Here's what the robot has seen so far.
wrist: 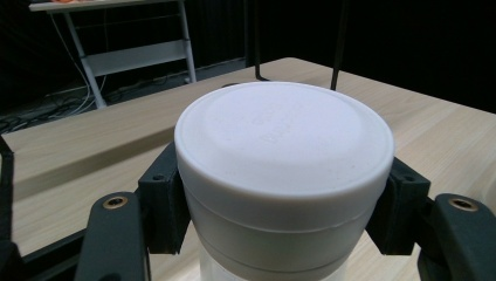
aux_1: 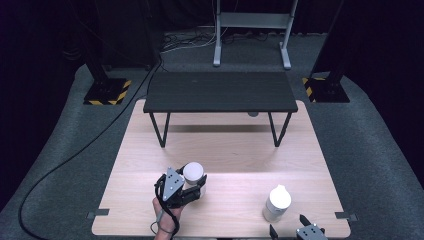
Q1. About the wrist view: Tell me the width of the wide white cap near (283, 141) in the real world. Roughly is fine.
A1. 5 centimetres

